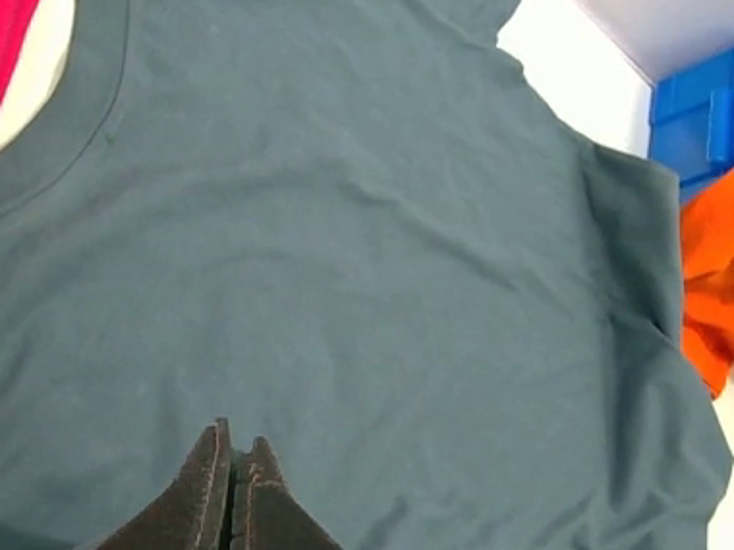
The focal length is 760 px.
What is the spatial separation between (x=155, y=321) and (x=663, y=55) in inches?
22.35

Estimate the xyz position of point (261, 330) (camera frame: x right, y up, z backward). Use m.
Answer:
(-0.052, -0.028, -0.370)

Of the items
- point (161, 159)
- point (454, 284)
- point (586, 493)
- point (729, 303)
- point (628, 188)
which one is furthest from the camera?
point (729, 303)

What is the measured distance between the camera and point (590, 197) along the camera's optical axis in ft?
2.003

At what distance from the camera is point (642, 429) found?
55.8 centimetres

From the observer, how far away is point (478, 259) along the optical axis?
0.501m

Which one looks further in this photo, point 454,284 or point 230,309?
point 454,284

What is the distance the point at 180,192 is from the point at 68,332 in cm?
9.1

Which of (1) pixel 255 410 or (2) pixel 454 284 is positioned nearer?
(1) pixel 255 410

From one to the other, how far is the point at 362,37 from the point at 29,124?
22.6 cm

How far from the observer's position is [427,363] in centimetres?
44.6

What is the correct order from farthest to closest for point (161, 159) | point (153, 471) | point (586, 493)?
point (586, 493) → point (161, 159) → point (153, 471)

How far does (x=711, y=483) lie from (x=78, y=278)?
1.635 ft

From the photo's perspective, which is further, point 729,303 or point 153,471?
point 729,303

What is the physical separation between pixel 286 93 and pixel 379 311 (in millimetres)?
130

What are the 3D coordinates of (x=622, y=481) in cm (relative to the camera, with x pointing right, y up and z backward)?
(18.2, -14.8, -55.1)

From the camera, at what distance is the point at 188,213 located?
0.358 meters

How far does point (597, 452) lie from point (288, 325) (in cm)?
27.7

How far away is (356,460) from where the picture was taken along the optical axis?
15.39 inches

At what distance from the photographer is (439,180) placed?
49.3cm

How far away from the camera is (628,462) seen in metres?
0.556

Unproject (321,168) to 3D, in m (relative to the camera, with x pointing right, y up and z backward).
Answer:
(-0.026, 0.058, -0.425)

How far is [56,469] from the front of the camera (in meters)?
0.284
